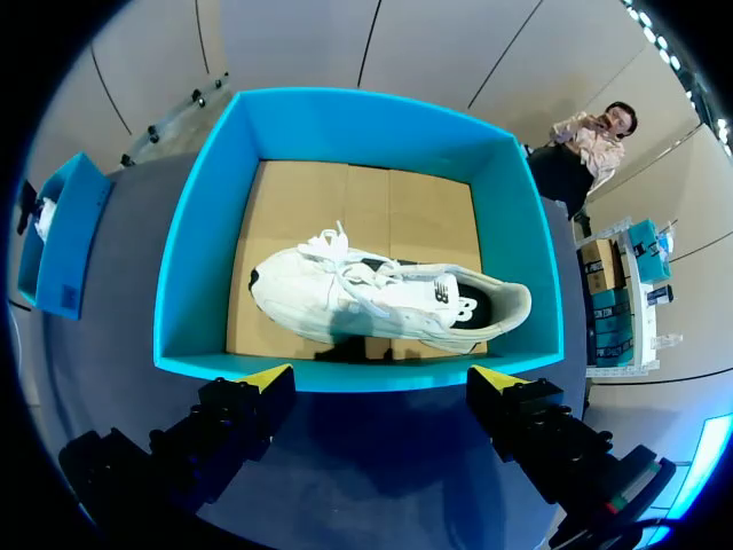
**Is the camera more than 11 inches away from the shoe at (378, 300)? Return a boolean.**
false

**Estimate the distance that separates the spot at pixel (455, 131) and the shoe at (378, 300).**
about 9.8 inches

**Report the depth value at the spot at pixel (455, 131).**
about 10.5 inches

